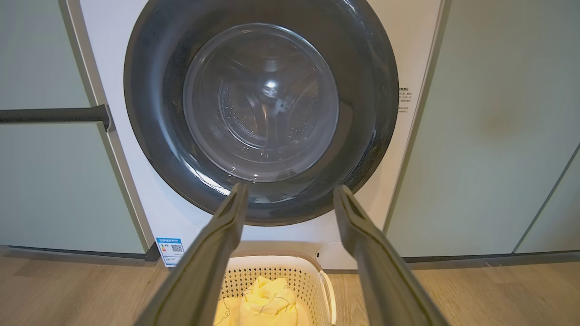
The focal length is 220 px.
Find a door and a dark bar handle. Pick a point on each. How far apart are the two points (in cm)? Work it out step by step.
Door: at (260, 108), depth ≈ 43.7 cm
Dark bar handle: at (54, 114), depth ≈ 42.2 cm
Gap in the image plane ≈ 42.2 cm
Depth gap = 43.7 - 42.2 = 1.5 cm
Distance = √(gap in the image plane² + depth gap²) = √(42.2² + 1.5²) = 42.2 cm
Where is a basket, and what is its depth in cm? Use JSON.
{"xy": [276, 265], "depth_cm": 54.5}
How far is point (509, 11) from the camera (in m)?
0.343
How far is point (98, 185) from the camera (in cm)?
49.9
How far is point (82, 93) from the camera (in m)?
0.404
